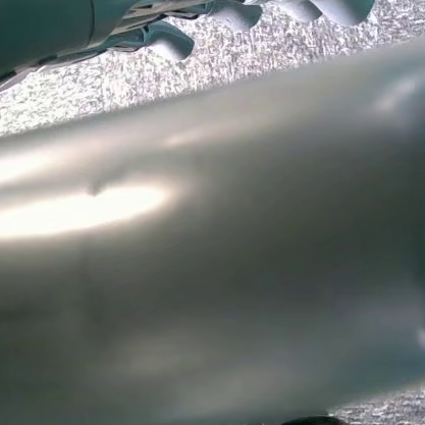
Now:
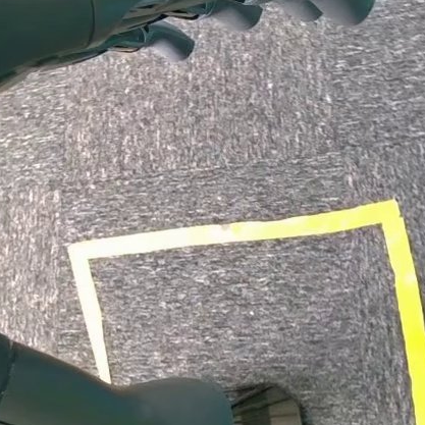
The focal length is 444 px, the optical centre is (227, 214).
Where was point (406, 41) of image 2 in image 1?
out of view
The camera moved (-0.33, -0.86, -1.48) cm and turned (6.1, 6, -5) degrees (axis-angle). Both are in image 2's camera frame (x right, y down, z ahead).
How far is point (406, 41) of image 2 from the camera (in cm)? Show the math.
Match in image 1: out of view, so can't triangulate
Estimated depth ~ 47.7 cm
